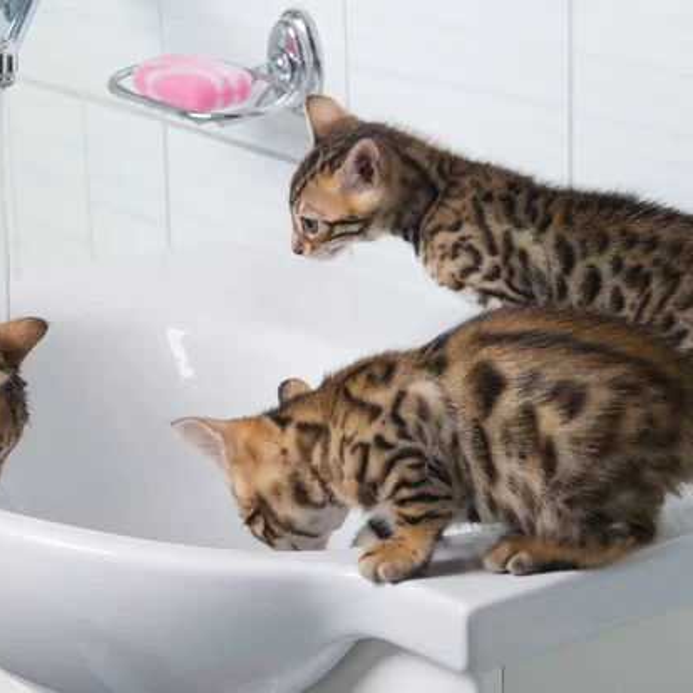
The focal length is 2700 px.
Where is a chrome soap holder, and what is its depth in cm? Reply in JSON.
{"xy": [266, 79], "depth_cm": 175.6}
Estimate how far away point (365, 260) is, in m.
1.779
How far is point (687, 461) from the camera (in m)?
1.370
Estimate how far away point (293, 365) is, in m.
1.665
